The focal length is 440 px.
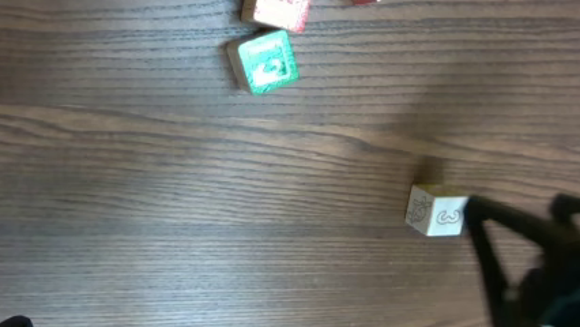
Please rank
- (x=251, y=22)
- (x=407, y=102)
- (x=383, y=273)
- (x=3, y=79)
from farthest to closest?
(x=383, y=273) > (x=407, y=102) > (x=251, y=22) > (x=3, y=79)

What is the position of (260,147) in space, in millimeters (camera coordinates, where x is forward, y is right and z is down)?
(294, -20, -10)

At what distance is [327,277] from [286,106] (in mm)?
137

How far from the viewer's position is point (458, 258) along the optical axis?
38.0 centimetres

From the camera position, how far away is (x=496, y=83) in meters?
0.34

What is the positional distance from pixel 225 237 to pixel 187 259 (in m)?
0.03

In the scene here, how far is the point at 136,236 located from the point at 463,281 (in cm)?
27.9

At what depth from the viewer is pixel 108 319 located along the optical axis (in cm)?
28.9

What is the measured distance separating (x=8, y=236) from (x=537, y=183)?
402 millimetres

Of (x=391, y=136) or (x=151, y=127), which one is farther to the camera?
(x=391, y=136)

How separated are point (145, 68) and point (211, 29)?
4.6 centimetres

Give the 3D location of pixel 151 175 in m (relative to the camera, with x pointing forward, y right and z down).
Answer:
(0.274, -0.087, 0.007)

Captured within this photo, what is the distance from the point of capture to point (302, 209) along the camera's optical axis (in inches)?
12.50

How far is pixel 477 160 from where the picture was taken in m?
0.36

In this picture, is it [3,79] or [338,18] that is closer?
[3,79]

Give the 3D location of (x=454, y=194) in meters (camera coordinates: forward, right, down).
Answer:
(0.328, 0.119, 0.023)

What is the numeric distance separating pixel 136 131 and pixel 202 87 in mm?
48

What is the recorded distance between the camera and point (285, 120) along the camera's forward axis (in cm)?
29.5

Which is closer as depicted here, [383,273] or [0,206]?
[0,206]

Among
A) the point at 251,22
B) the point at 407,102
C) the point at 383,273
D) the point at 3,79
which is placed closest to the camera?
the point at 3,79

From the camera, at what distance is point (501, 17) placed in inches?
12.97

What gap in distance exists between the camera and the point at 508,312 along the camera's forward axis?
0.709ft

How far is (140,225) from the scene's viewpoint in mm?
280
